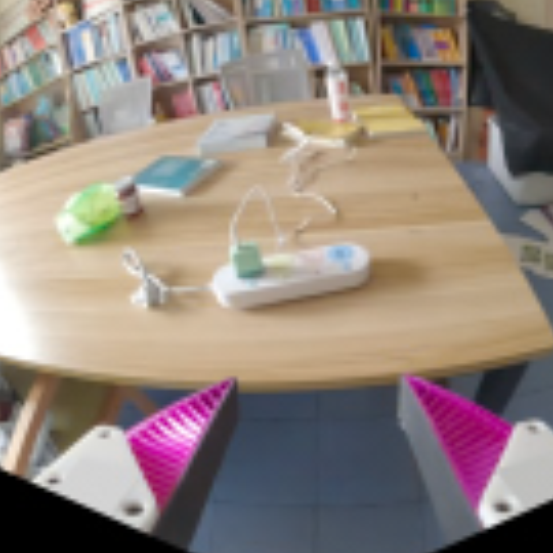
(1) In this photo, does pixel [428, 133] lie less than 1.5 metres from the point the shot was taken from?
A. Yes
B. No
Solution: A
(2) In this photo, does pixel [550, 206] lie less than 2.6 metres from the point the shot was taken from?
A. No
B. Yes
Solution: B
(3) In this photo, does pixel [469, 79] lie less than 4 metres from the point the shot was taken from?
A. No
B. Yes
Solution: B
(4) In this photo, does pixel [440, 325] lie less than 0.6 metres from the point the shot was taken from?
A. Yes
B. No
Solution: A
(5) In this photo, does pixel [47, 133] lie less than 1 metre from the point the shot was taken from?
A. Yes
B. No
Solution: B
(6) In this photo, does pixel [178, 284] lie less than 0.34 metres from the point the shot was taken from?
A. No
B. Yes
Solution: A
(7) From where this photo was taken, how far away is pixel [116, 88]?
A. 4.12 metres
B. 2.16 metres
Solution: B
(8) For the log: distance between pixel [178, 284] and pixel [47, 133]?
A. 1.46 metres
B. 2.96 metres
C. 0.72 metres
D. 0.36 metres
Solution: B
